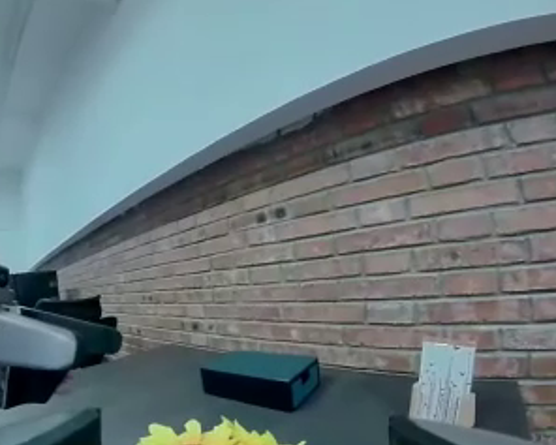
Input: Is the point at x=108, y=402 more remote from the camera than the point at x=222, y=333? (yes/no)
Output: no
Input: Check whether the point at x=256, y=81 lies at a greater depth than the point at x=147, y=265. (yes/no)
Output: no
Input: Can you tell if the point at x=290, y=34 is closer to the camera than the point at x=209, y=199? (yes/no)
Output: yes
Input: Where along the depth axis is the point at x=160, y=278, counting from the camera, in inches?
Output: about 45.8 in
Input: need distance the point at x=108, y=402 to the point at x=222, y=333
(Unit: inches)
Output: about 18.3 in
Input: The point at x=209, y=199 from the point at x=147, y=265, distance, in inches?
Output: about 20.4 in
